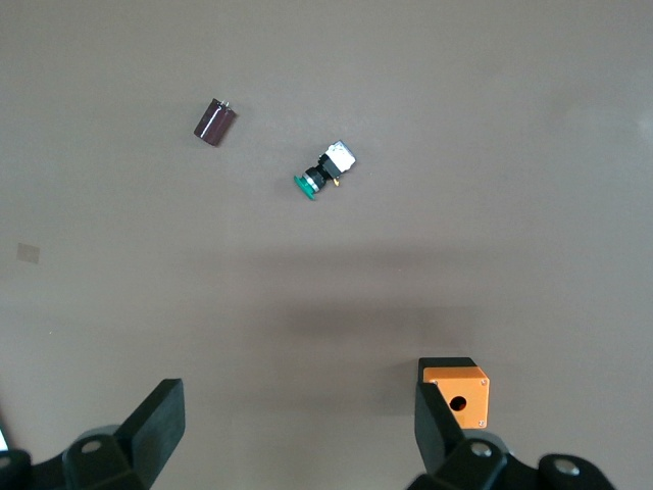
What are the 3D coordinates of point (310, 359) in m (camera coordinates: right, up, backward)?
(-0.026, -0.161, -0.562)

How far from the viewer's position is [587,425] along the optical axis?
0.577 m

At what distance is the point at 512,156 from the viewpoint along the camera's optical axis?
51.6 cm

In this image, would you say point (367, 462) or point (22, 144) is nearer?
point (22, 144)

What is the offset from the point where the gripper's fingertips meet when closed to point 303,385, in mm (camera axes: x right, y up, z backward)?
(-26, -140, -404)

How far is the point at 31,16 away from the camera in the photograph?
49.1 centimetres

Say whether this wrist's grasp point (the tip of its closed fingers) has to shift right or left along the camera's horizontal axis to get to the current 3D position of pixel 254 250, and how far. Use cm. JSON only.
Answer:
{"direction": "left", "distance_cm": 9.0}

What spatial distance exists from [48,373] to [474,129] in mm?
685

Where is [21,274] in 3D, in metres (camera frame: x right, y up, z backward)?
(-0.426, -0.038, -0.542)

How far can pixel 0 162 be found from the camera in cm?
51.8

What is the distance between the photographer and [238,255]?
53.7 cm

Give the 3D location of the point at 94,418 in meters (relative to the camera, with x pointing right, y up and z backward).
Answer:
(-0.346, -0.252, -0.576)

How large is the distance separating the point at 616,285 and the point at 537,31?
0.357m

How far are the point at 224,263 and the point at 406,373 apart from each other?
0.982 feet

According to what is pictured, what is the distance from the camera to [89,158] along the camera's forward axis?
1.697ft

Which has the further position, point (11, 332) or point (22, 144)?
point (11, 332)

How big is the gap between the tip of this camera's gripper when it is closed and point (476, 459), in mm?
80

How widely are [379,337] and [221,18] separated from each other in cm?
46.5

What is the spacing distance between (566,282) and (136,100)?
24.67 inches

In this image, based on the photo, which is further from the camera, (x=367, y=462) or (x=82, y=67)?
(x=367, y=462)

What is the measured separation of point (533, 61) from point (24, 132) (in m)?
0.663

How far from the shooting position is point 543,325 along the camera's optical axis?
0.553 metres

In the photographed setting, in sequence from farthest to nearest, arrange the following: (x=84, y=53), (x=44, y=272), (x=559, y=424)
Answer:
(x=559, y=424) → (x=44, y=272) → (x=84, y=53)

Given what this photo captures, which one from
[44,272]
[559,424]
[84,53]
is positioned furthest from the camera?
[559,424]

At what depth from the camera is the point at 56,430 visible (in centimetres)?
57.8

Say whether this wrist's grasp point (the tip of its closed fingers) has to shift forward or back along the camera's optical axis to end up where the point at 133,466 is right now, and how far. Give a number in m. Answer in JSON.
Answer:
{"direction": "back", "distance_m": 0.050}

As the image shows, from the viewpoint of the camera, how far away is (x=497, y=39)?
493 mm
